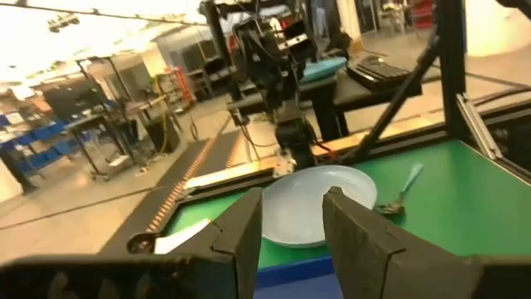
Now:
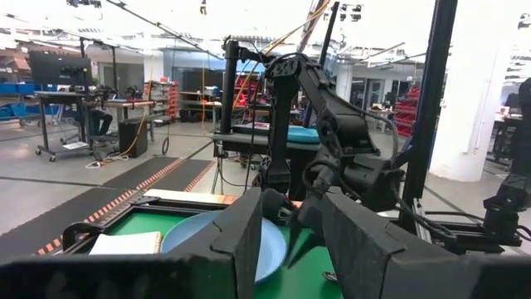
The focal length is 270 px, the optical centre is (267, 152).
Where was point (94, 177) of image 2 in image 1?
[146, 181]
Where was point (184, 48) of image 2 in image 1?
[173, 30]
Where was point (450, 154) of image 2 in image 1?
[490, 25]
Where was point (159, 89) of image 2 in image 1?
[167, 79]
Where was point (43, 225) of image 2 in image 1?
[123, 236]
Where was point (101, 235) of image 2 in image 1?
[158, 239]
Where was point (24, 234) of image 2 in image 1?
[113, 248]
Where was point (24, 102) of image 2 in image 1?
[63, 139]
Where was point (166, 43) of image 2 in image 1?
[154, 32]
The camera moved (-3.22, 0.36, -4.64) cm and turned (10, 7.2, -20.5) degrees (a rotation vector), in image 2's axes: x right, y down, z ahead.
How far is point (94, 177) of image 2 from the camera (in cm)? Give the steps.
In image 1: (146, 181)
Lens distortion: small
Without the rotation = (146, 181) rotated by (-10, -7.2, 20.5) degrees = (89, 177)
Parallax in x = 89 - 94 = -5 px, too small to triangulate
Depth ≈ 326.1 cm
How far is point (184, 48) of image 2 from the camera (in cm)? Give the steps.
In image 1: (173, 30)
Lens distortion: small
Without the rotation = (173, 30) rotated by (-10, -7.2, 20.5) degrees = (182, 49)
Parallax in x = 182 - 184 = -2 px, too small to triangulate
Depth ≈ 554.9 cm
